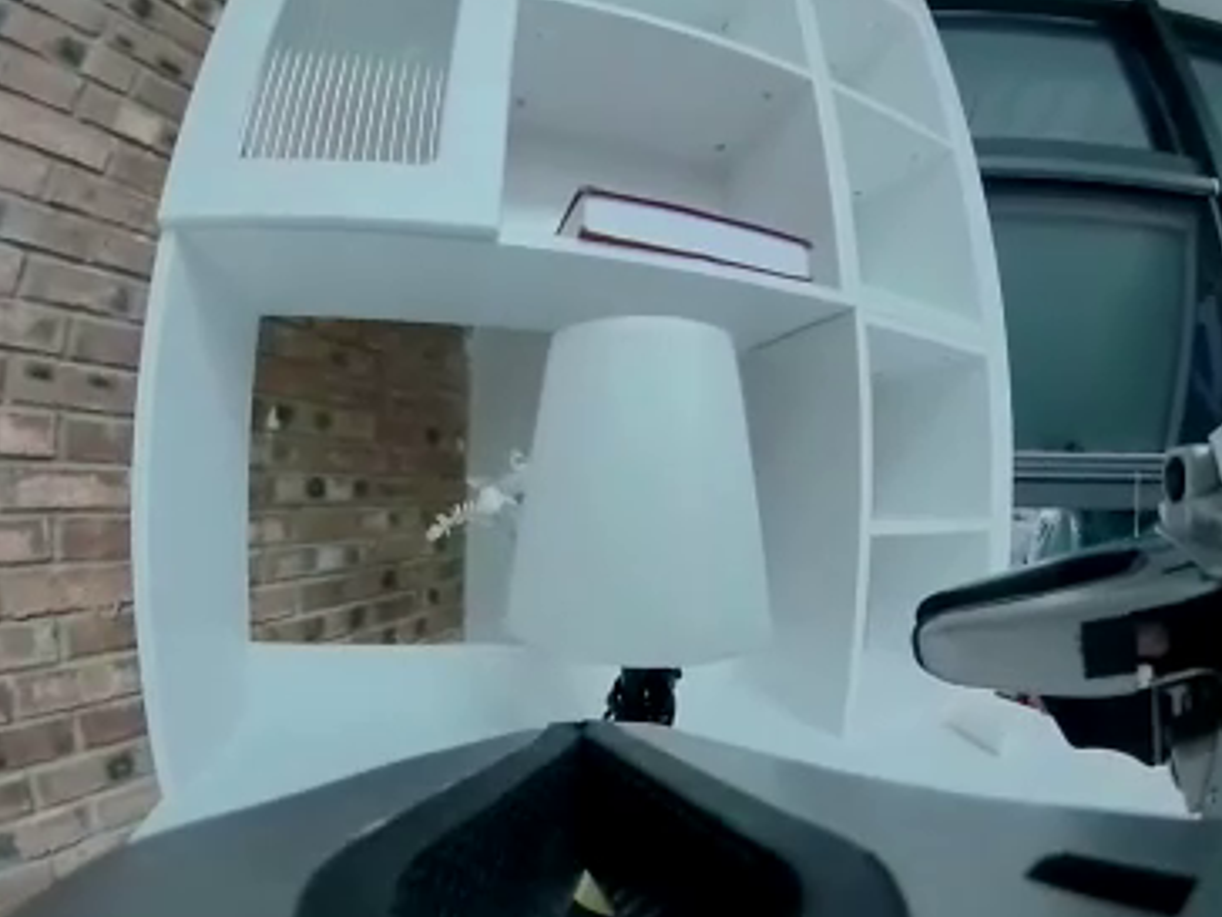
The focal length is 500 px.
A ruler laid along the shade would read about 16.9 cm.
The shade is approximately 11.8 cm in width.
